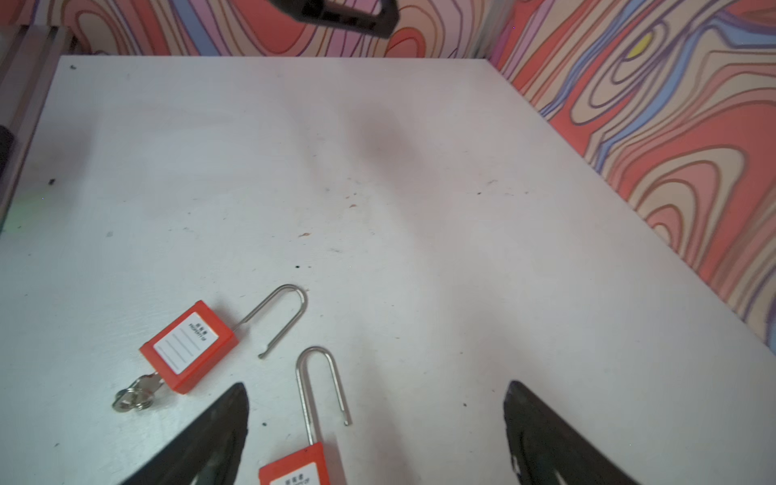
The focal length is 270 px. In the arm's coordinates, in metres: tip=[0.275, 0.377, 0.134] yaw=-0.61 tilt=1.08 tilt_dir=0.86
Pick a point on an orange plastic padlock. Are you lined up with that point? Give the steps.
Orange plastic padlock: pixel (300, 469)
Spot straight below the gripper: (336, 420)
Gap right in the picture ≈ -0.022 m
Gap up in the picture ≈ -0.025 m
Picture right, in the arm's axes = (cos(yaw), sin(yaw)) = (cos(-0.61), sin(-0.61)) = (0.820, -0.573)
Picture up, in the arm's axes = (-sin(yaw), cos(yaw)) = (0.573, 0.820)
Move = gap right × picture right + gap up × picture up = -0.022 × (0.820, -0.573) + (-0.025) × (0.573, 0.820) = (-0.032, -0.008) m
Target = tip + move = (0.275, 0.377) + (-0.032, -0.008) = (0.243, 0.369) m
Distance to move = √((-0.032)² + (-0.008)²) = 0.033 m
Lined up (within 0.02 m)? 0.033 ≥ 0.02, so no
